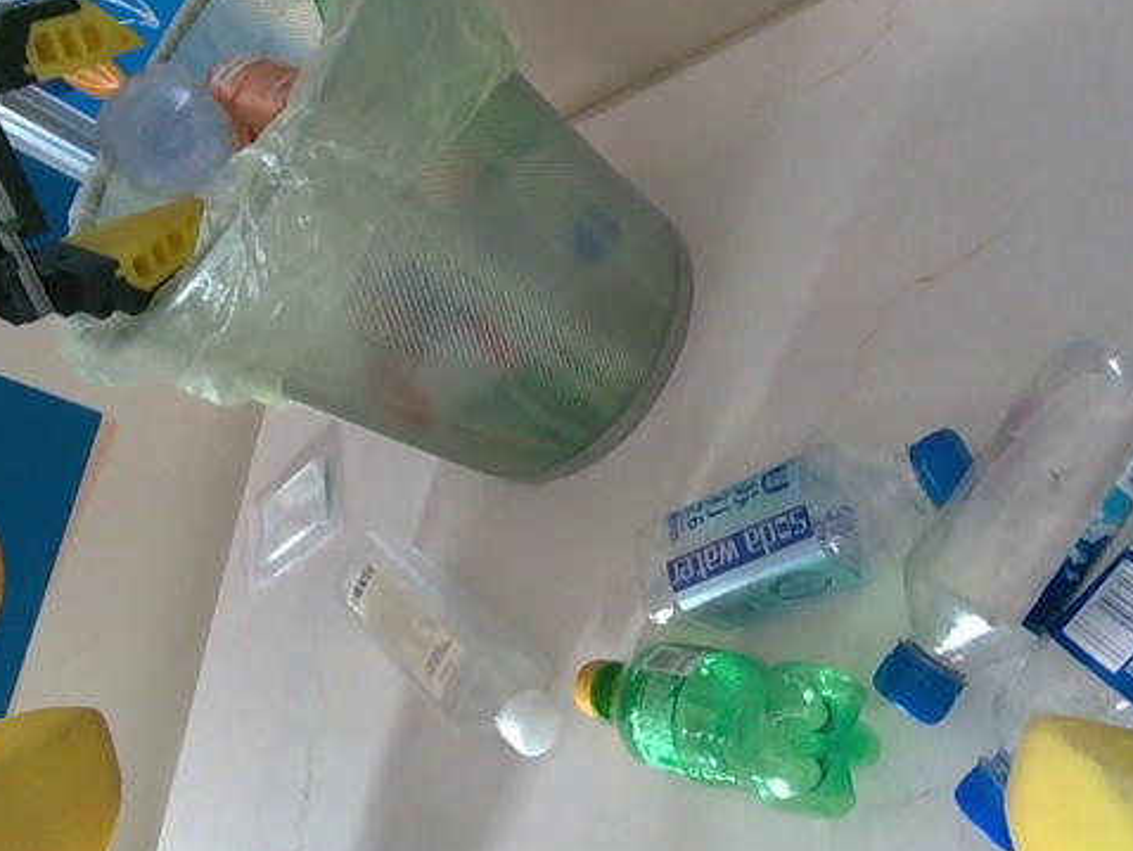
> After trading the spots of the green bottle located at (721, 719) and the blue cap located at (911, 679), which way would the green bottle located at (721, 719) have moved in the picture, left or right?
right
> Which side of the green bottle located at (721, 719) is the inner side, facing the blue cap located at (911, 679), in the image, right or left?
right
